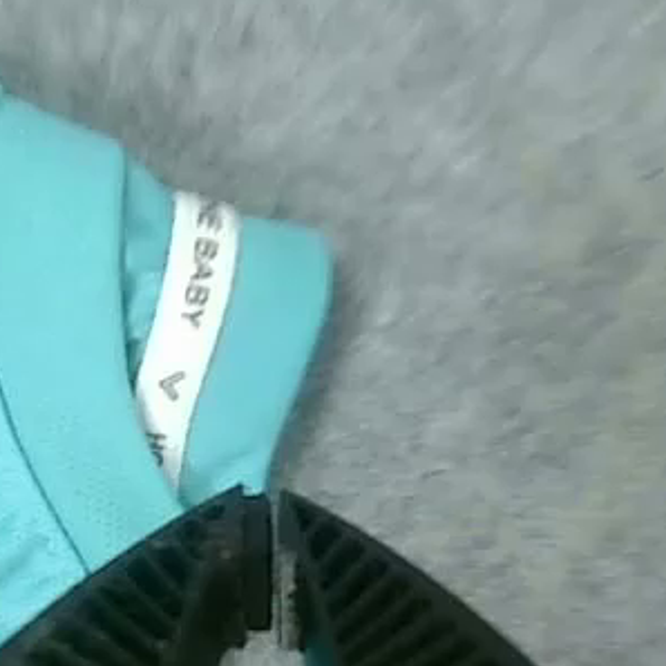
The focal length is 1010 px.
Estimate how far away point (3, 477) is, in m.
0.16
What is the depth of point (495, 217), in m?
0.17
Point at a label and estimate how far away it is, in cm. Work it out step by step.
Position in the image: (182, 340)
Edge pixels: (158, 457), (210, 203)
Apparent size = √((210 − 158)² + (457 − 203)²) = 259 px
True size ≈ 4.1 cm
Depth = focal length × true size / apparent size = 1010 × 4.1 / 259 = 16.0 cm
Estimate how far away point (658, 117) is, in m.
0.17
